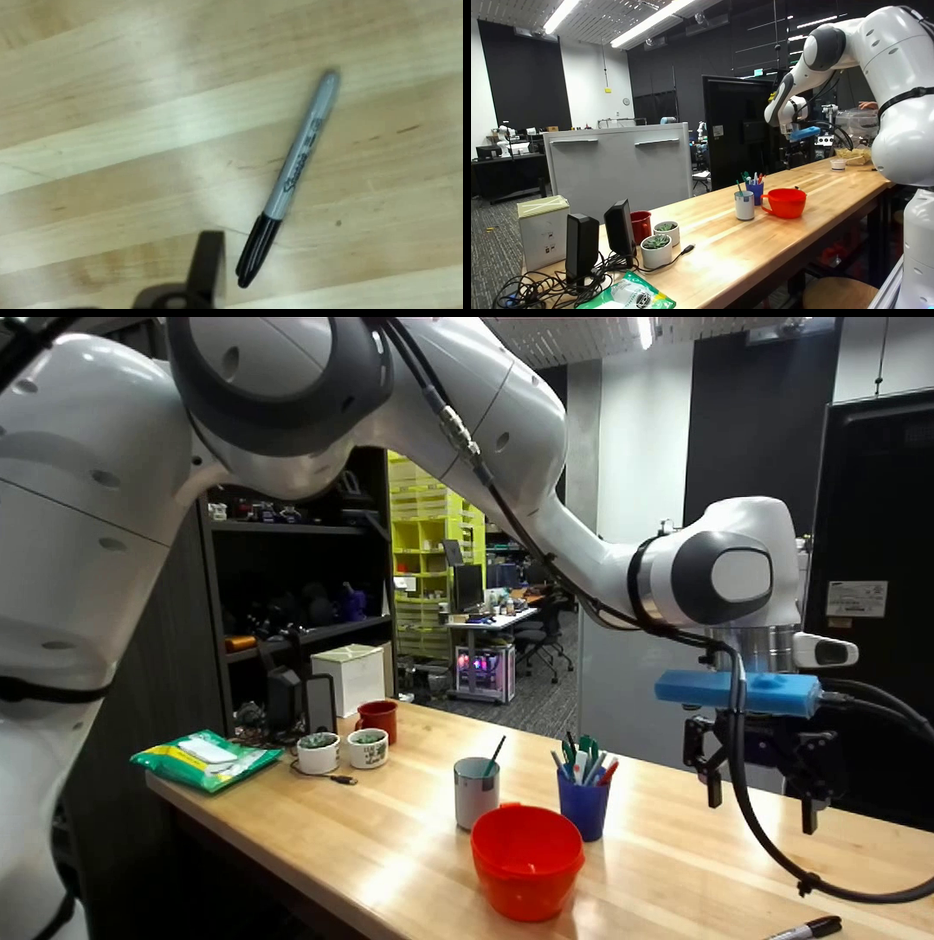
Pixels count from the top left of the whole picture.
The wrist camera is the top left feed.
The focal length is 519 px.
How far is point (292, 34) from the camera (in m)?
0.266
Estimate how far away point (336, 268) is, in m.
0.302
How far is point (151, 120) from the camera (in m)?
0.291
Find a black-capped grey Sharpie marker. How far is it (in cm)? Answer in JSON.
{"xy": [289, 175], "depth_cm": 28.2}
